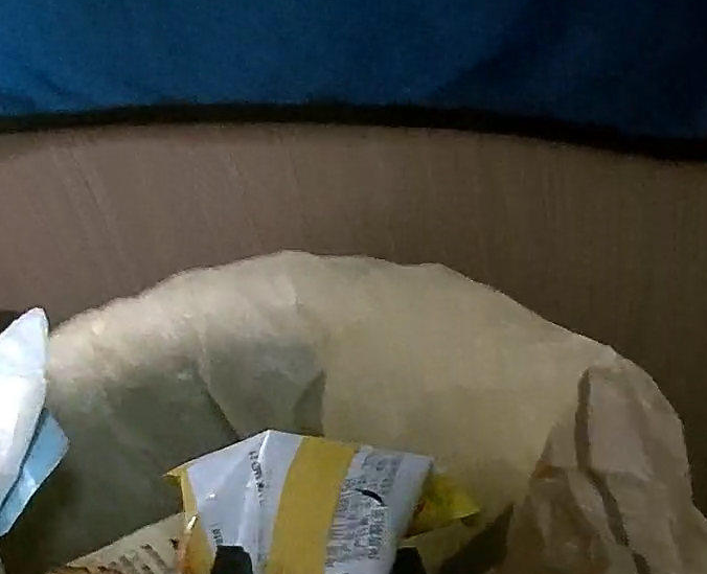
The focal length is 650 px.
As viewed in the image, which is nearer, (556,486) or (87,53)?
(556,486)

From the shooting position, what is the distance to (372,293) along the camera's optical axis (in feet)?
0.638

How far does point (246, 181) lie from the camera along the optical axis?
9.91 inches

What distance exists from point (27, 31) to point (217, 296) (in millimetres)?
134

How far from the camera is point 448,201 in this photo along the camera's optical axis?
0.240 m

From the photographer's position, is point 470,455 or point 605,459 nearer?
point 605,459

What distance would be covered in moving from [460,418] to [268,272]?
93mm

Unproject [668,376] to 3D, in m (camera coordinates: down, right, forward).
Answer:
(0.035, 0.139, 0.259)

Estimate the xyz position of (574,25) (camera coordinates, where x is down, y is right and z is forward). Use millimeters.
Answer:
(-87, 71, 190)

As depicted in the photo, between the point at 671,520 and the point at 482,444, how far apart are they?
0.162 ft

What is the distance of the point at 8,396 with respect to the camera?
15.0cm

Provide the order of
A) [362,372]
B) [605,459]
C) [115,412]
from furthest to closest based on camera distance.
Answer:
[115,412], [362,372], [605,459]

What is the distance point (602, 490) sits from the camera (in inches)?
4.41

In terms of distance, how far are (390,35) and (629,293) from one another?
134 millimetres

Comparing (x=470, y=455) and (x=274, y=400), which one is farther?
(x=274, y=400)

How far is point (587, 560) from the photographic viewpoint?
0.104 meters

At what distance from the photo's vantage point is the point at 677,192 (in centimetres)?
21.7

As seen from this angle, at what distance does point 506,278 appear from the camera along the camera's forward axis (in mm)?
252

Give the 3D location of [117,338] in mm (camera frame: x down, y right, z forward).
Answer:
(16, -82, 215)

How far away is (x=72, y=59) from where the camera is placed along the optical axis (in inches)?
8.79

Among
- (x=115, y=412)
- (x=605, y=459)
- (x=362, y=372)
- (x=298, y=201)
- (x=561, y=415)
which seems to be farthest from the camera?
(x=298, y=201)

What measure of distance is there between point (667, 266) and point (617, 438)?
0.141 meters

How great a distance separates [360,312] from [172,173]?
0.367ft
